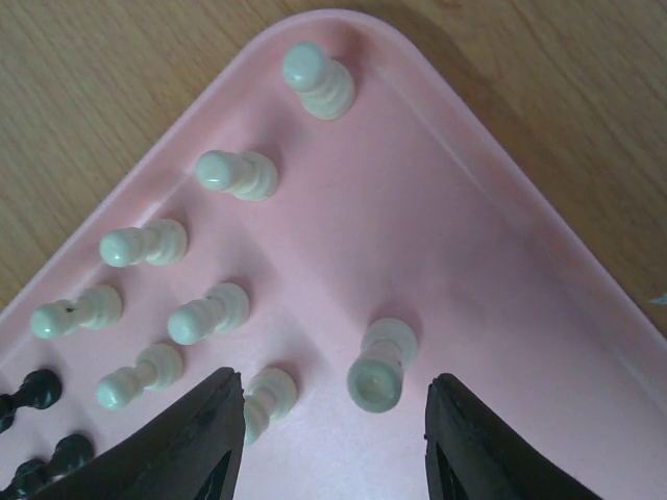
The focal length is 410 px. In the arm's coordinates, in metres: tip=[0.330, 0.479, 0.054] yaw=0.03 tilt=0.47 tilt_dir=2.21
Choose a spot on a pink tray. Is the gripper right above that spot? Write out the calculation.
Pink tray: at (401, 214)
Spot straight below the gripper: (340, 390)
Error right in the image: about 0.009 m
Error up in the image: about 0.042 m
Image right, in the arm's axes = (cos(yaw), sin(yaw)) = (cos(0.03), sin(0.03)) = (1.000, 0.030)
Image up, in the arm's axes = (-sin(yaw), cos(yaw)) = (-0.030, 1.000)
Move = error right * image right + error up * image up = 0.009 * (1.000, 0.030) + 0.042 * (-0.030, 1.000) = (0.008, 0.042) m
Goal = tip + move = (0.330, 0.479) + (0.008, 0.042) = (0.338, 0.521) m
Length of the move = sqrt(0.008^2 + 0.042^2) = 0.043 m
Lined up (within 0.02 m)? 0.043 >= 0.02, so no
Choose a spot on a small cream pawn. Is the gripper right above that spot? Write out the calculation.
Small cream pawn: at (96, 309)
Spot straight below the gripper: (340, 390)
Error right in the image: about -0.095 m
Error up in the image: about 0.009 m
Image right, in the arm's axes = (cos(yaw), sin(yaw)) = (cos(0.03), sin(0.03)) = (1.000, 0.030)
Image up, in the arm's axes = (-sin(yaw), cos(yaw)) = (-0.030, 1.000)
Move = error right * image right + error up * image up = -0.095 * (1.000, 0.030) + 0.009 * (-0.030, 1.000) = (-0.095, 0.006) m
Goal = tip + move = (0.330, 0.479) + (-0.095, 0.006) = (0.235, 0.485) m
Length of the move = sqrt((-0.095)^2 + 0.006^2) = 0.095 m
Lined up (within 0.02 m)? 0.095 >= 0.02, so no
